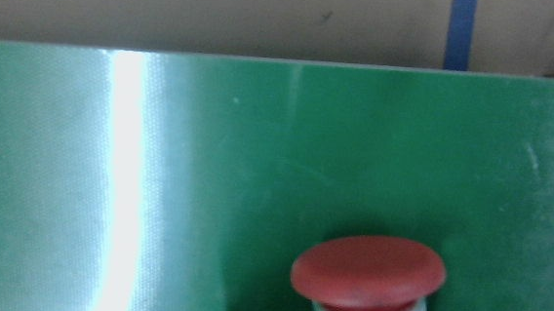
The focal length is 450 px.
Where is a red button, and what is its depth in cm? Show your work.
Location: (365, 277)
Opposite edges: (291, 277), (444, 277)
Size in the image = 444 - 291 = 153 px
Real size ≈ 3.8 cm
Distance = focal length × real size / size in the image = 450 × 3.8 / 153 = 11.2 cm
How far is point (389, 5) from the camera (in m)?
0.19
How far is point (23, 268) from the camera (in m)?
0.14
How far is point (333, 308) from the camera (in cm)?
11.4
